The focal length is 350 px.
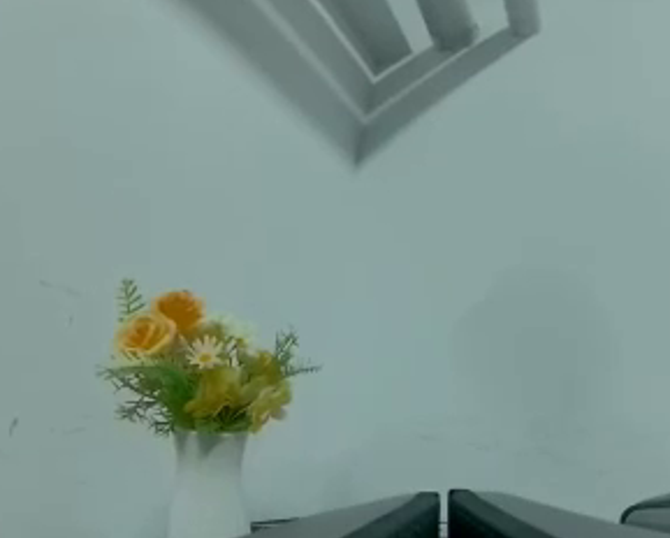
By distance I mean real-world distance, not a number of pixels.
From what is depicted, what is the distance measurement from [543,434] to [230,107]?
2.861ft

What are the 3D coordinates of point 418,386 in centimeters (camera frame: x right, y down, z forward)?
(17.3, 25.3, 71.2)

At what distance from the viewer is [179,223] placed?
1.952ft

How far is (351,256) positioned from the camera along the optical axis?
93.4 centimetres

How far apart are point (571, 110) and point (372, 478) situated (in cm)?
100.8

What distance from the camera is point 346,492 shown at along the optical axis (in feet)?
2.396

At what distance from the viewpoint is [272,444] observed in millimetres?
679

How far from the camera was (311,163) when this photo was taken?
878mm

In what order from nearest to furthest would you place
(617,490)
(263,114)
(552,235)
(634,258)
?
(617,490)
(634,258)
(552,235)
(263,114)

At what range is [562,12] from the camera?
818mm

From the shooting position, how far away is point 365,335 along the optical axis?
0.831 meters

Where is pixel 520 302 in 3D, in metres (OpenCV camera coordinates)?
(0.371, 0.061, 0.635)

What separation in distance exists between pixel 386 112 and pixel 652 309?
90.6cm

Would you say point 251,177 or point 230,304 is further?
point 251,177

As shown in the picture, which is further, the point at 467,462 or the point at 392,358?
the point at 392,358

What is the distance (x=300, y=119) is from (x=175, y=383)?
72.5 centimetres

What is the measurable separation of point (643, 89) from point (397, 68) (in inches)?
29.16

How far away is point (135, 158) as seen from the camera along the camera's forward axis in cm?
53.6

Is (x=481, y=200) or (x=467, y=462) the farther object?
(x=481, y=200)

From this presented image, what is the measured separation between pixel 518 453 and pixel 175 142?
830mm

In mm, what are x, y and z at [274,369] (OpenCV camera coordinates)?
(-65, 102, 362)

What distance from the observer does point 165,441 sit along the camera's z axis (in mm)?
522

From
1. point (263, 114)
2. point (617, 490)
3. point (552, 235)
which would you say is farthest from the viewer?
point (263, 114)
